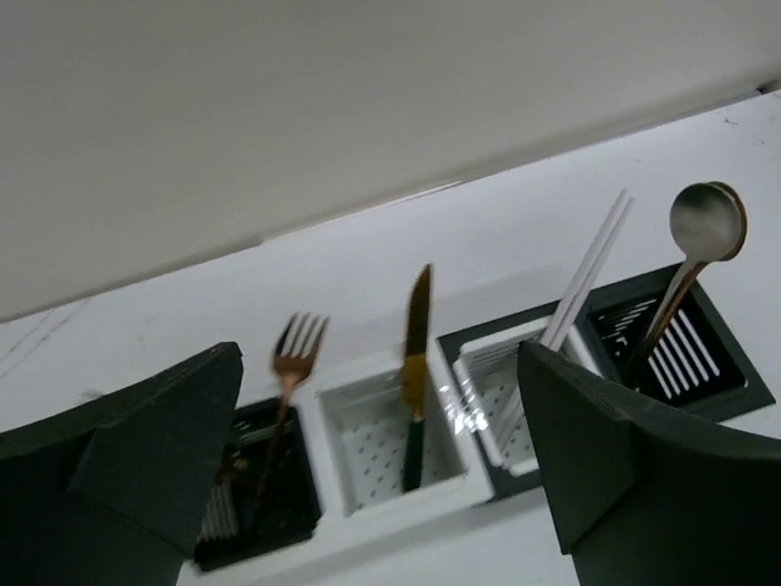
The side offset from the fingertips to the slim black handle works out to 20 millimeters right.
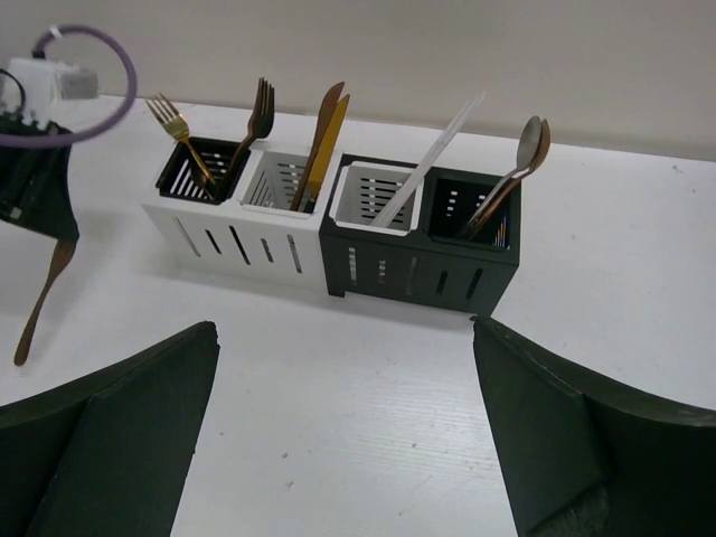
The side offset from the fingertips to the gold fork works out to 198 millimeters left.
